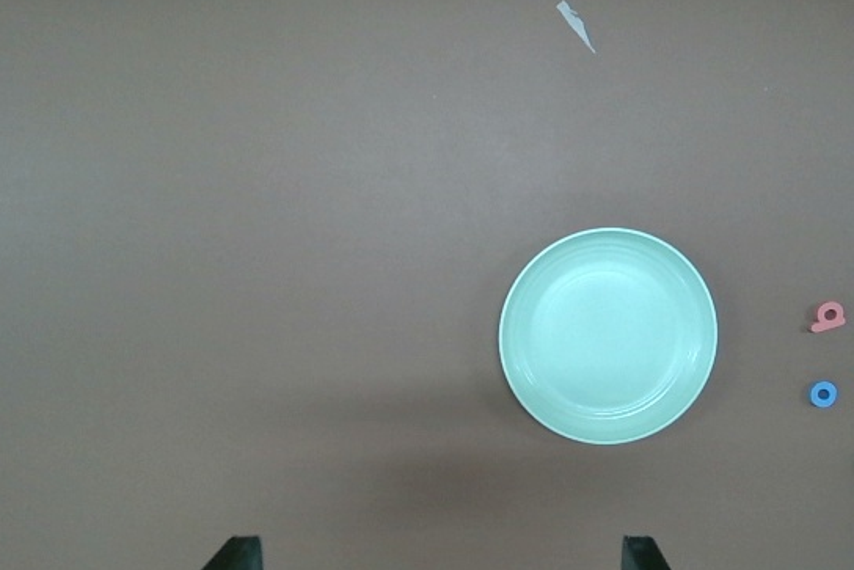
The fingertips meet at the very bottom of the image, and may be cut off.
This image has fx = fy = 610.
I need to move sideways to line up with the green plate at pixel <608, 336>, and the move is 12.7 centimetres right.
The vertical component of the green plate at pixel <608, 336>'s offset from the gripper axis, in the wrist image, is 1.0 centimetres up.
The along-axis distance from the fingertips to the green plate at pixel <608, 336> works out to 40.8 centimetres.
